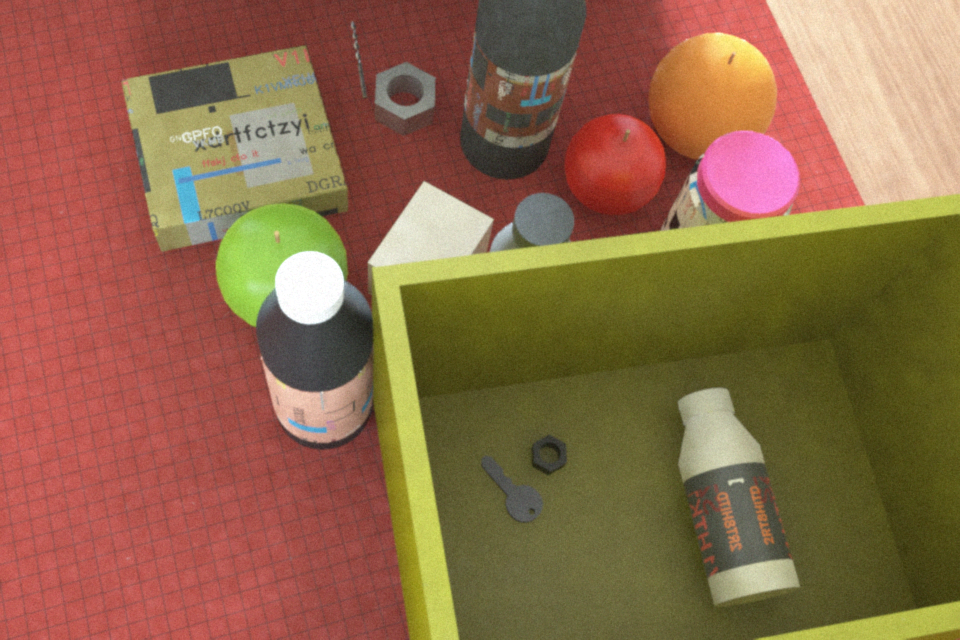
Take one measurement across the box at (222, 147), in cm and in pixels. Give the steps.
Physical size: about 11.6 cm
Endpoints: (140, 166), (328, 125)
Size in the image = sqrt((328 - 140)^2 + (166 - 125)^2) = 192 px
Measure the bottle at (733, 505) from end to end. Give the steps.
Physical size: about 11.9 cm
Endpoints: (703, 390), (758, 600)
Size in the image = sqrt((758 - 703)^2 + (600 - 390)^2) = 217 px
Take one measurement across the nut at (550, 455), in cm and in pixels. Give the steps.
Physical size: about 2.2 cm
Endpoints: (532, 445), (565, 464)
Size in the image = sqrt((565 - 532)^2 + (464 - 445)^2) = 38 px
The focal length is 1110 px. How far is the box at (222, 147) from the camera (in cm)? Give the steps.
Distance from the camera = focal length * physical size / size in the image = 1110 * 11.6 / 192 = 67.1 cm
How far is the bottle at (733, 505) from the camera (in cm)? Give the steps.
Distance from the camera = focal length * physical size / size in the image = 1110 * 11.9 / 217 = 60.9 cm
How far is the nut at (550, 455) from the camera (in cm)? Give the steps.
Distance from the camera = focal length * physical size / size in the image = 1110 * 2.2 / 38 = 64.3 cm
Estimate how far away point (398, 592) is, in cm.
61.6
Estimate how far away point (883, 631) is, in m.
0.46
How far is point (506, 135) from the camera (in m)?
0.68
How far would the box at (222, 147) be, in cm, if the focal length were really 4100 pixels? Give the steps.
Distance from the camera = focal length * physical size / size in the image = 4100 * 11.6 / 192 = 247.7 cm
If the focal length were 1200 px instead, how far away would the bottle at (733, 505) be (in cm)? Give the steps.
Distance from the camera = focal length * physical size / size in the image = 1200 * 11.9 / 217 = 65.8 cm
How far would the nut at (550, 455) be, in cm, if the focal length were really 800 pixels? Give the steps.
Distance from the camera = focal length * physical size / size in the image = 800 * 2.2 / 38 = 46.3 cm
